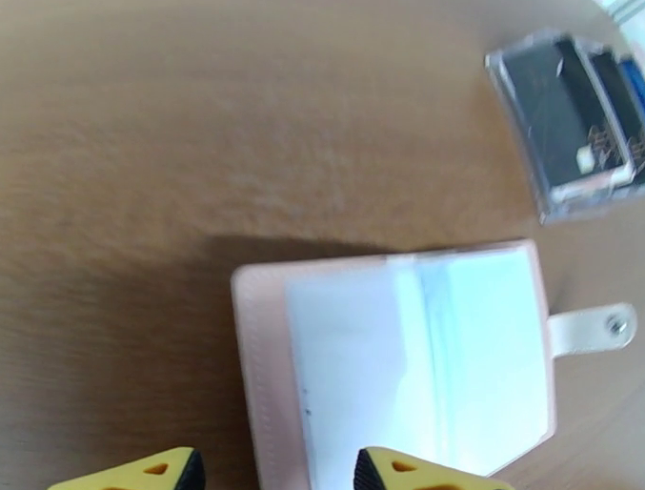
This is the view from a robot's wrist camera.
Give the depth of point (251, 405) relative to the camera.
About 4.6 inches

Hey, which is nearer the camera, point (348, 467) or point (583, 297)?
Point (348, 467)

Depth of point (578, 132) from the viewer?
About 7.0 inches

If I'm looking through this camera, how far away is point (401, 373)?
About 5.3 inches

